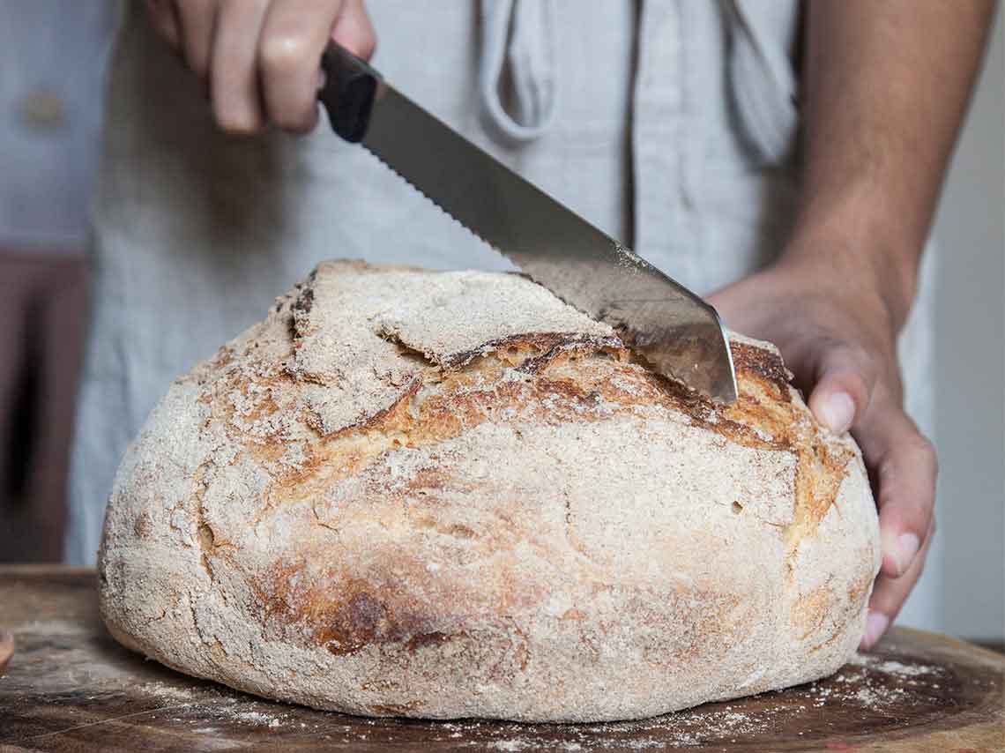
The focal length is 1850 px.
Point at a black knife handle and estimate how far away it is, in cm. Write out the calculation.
Location: (348, 92)
Edges: (338, 45), (356, 142)
Size in the image = sqrt((356 - 338)^2 + (142 - 45)^2) = 99 px
Actual size: about 3.9 cm
Depth = focal length * actual size / size in the image = 1850 * 3.9 / 99 = 72.9 cm
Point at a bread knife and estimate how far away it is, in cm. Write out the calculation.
Location: (532, 229)
Edges: (323, 72), (733, 377)
Size in the image = sqrt((733 - 323)^2 + (377 - 72)^2) = 511 px
Actual size: about 18.9 cm
Depth = focal length * actual size / size in the image = 1850 * 18.9 / 511 = 68.4 cm
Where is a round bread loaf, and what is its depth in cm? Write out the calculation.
Location: (480, 515)
Edges: (117, 485), (877, 545)
Size in the image = sqrt((877 - 117)^2 + (545 - 485)^2) = 762 px
Actual size: about 25.7 cm
Depth = focal length * actual size / size in the image = 1850 * 25.7 / 762 = 62.4 cm
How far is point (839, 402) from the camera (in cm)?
67.9
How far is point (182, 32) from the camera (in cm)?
78.2
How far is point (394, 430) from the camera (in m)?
0.631
